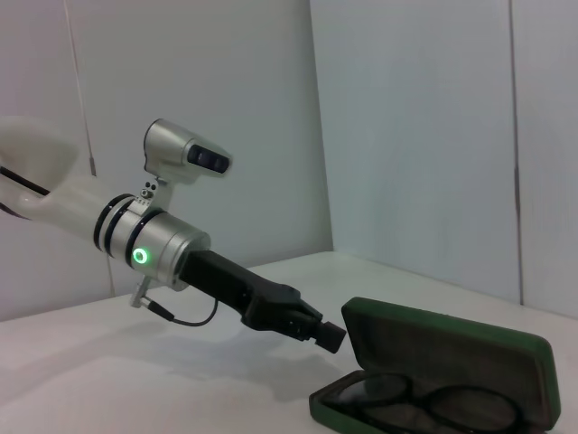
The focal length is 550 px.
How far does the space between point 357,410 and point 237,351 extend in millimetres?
199

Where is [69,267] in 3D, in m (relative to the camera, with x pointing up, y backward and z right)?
(-0.069, -0.780, -0.319)

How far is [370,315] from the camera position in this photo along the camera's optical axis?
416 millimetres

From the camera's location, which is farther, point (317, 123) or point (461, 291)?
point (317, 123)

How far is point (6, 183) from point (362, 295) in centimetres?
45.0

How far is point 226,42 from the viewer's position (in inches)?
33.90

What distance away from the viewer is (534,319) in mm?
602

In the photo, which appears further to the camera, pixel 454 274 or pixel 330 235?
pixel 330 235

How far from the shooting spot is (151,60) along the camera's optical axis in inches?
31.65

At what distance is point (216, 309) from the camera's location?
27.37 inches

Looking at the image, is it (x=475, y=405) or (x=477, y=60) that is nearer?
(x=475, y=405)

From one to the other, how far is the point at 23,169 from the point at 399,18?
0.513 metres

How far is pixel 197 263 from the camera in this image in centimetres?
42.9

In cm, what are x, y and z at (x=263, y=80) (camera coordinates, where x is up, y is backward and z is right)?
(22.7, -90.3, -5.2)

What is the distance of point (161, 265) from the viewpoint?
427mm

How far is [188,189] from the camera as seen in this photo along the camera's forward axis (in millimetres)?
858

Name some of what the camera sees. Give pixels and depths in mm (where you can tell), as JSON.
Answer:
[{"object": "case", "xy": [452, 347], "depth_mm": 376}, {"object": "glasses", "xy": [424, 408]}]

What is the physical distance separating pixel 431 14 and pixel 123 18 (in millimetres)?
422
